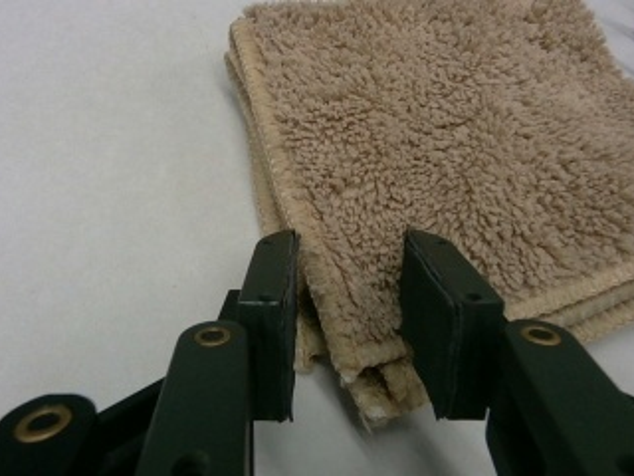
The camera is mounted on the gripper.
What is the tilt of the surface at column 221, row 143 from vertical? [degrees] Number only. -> 90
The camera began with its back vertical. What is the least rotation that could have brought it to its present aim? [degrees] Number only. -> 60
